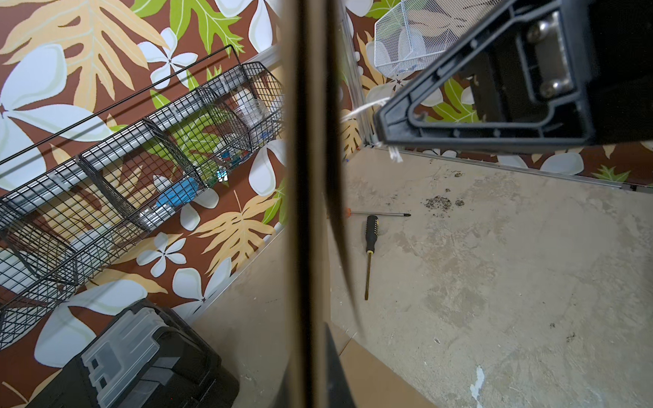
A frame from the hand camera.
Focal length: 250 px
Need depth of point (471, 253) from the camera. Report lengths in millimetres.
505 millimetres

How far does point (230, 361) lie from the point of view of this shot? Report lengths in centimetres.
50.0 centimetres

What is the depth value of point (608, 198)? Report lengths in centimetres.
50.0 centimetres

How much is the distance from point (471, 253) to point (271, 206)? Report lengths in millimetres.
507 millimetres

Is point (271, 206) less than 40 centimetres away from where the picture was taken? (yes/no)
No

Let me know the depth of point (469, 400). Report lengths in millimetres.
362 millimetres

